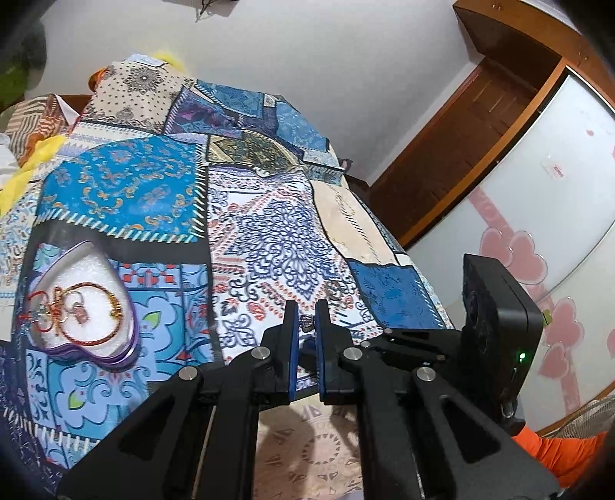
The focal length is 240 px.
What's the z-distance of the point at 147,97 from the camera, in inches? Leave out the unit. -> 14.2
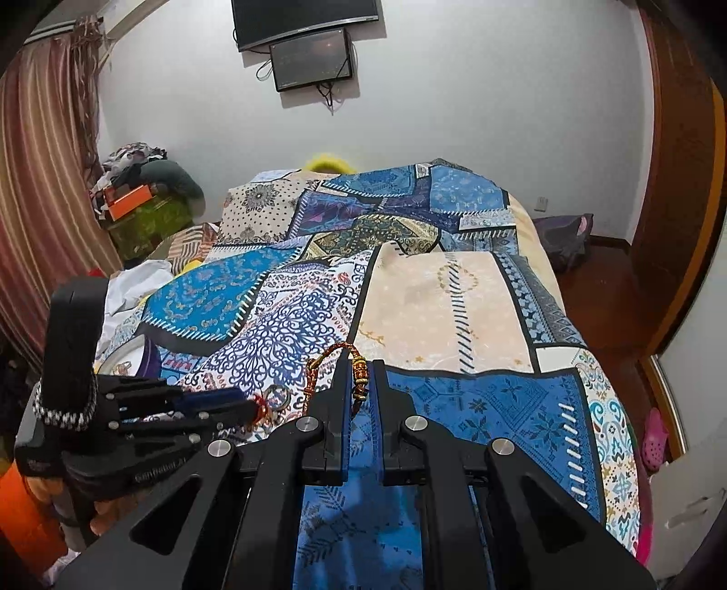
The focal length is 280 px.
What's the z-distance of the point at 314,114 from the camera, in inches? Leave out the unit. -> 48.2
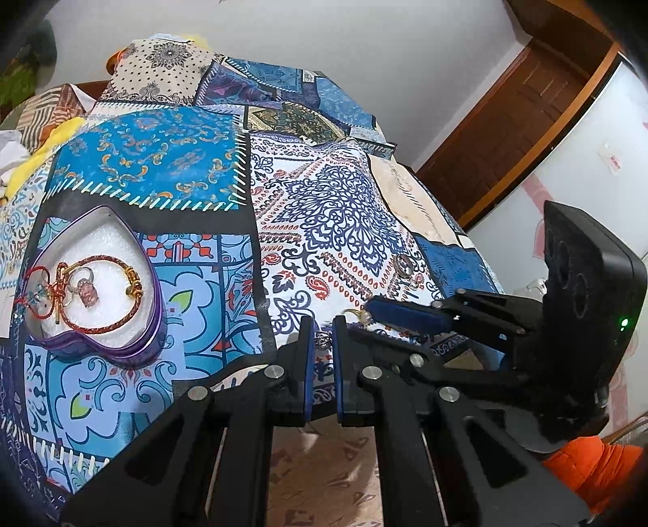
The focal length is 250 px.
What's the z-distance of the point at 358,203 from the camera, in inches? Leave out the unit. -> 8.8
